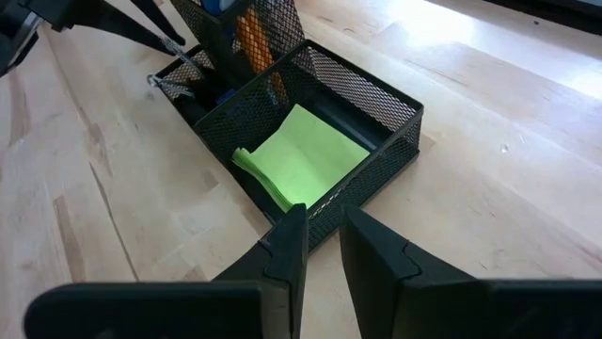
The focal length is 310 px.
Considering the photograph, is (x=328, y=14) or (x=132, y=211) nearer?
(x=132, y=211)

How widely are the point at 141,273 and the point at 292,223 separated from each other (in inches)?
6.97

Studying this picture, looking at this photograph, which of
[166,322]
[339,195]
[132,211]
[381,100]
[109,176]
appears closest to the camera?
[166,322]

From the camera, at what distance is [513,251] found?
16.1 cm

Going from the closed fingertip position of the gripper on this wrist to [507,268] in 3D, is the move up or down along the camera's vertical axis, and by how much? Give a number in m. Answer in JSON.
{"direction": "down", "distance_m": 0.034}

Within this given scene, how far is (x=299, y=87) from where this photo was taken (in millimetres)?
240

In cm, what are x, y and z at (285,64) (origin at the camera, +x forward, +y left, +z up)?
(21.7, 1.0, 7.3)

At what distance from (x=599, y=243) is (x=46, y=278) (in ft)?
1.18

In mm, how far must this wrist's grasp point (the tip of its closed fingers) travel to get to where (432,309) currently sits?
59

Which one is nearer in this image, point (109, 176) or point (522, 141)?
point (522, 141)

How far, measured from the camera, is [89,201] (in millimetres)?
265

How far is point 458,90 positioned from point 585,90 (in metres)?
0.07

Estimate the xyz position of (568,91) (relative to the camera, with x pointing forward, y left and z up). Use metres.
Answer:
(0.198, -0.176, 0.049)

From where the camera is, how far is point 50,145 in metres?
0.32

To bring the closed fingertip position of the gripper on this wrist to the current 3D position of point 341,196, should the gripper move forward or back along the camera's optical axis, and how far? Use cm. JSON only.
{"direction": "forward", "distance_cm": 5.7}

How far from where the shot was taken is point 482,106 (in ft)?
0.69

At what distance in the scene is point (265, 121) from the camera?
0.24m

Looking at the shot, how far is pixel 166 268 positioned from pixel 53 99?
0.30m

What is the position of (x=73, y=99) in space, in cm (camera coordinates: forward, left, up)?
(35.9, 26.7, 8.0)

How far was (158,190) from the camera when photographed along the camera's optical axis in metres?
0.25

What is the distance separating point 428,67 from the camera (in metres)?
0.24

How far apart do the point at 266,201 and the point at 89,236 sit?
0.16 meters

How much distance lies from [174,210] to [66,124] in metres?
0.21

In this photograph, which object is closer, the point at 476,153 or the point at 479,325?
the point at 479,325

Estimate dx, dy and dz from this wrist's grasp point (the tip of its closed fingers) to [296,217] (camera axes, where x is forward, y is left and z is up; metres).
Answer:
(-0.016, 0.011, 0.003)

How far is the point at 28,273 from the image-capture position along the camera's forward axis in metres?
0.24

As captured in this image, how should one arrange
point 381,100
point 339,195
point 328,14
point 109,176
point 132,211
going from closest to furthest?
1. point 339,195
2. point 381,100
3. point 132,211
4. point 109,176
5. point 328,14
